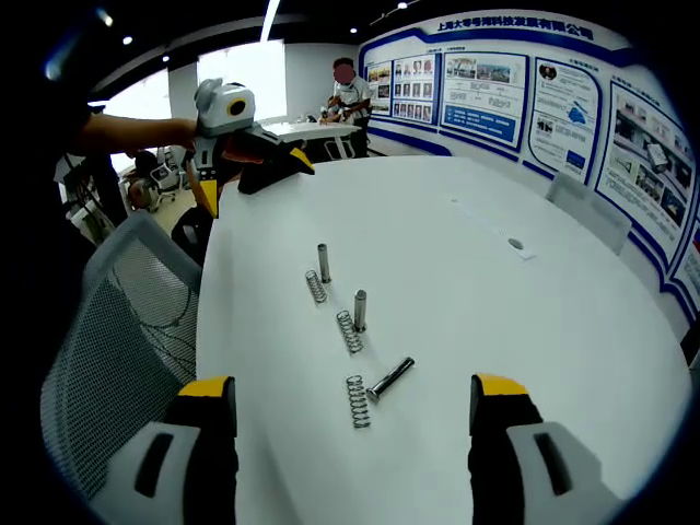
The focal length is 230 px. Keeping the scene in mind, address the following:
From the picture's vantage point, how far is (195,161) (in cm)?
21.0

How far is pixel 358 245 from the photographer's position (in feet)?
1.28

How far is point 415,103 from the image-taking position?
2600 millimetres

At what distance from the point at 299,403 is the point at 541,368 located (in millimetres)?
292

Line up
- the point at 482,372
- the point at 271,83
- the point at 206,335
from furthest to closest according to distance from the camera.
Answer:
the point at 271,83 > the point at 206,335 > the point at 482,372

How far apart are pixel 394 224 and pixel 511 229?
0.30m

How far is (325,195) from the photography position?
561 millimetres

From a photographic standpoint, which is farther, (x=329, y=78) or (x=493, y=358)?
(x=329, y=78)

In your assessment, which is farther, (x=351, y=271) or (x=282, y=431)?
(x=351, y=271)

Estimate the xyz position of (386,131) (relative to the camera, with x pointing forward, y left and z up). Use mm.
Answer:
(3480, -559, 2394)

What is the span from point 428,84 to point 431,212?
3.00 m

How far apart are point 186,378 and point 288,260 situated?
0.782 ft

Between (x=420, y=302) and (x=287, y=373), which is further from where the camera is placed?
(x=420, y=302)

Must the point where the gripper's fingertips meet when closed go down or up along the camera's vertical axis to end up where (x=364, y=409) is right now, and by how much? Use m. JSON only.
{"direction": "down", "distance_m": 0.069}

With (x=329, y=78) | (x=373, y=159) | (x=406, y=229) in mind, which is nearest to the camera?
(x=406, y=229)

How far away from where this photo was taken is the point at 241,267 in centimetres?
34.7

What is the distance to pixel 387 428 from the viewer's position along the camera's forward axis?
0.17 meters

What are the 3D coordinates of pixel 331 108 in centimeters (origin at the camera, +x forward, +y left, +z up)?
(232.9, 27.5, 197.1)

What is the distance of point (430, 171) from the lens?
0.77 m

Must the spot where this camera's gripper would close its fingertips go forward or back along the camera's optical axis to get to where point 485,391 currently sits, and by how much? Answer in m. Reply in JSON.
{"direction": "back", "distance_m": 0.043}

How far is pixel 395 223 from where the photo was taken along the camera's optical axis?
0.45 metres

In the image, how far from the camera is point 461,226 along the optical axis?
1.486ft

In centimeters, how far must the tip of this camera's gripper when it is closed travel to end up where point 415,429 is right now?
11.1

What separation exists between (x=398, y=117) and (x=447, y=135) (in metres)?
1.11

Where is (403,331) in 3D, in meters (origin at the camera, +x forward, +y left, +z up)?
(0.259, -0.057, -0.073)

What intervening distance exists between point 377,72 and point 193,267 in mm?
4438

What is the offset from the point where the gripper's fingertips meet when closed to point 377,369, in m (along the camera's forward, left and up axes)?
(0.098, -0.020, -0.042)
